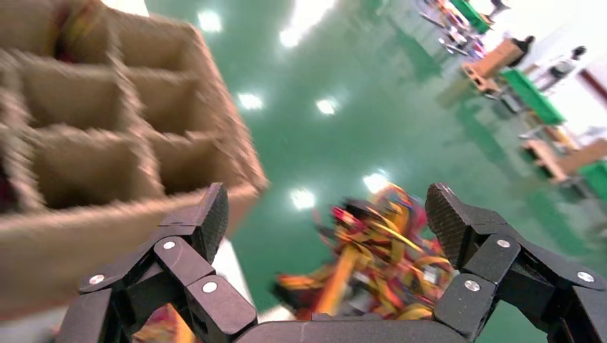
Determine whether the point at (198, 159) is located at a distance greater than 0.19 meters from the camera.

Yes.

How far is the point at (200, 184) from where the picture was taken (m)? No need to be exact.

0.42 meters.

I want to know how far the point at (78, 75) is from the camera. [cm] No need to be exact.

32 centimeters.

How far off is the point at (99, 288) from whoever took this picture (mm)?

84 millimeters.

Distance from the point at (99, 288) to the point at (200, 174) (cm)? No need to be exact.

33 centimeters.

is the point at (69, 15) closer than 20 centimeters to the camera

No.

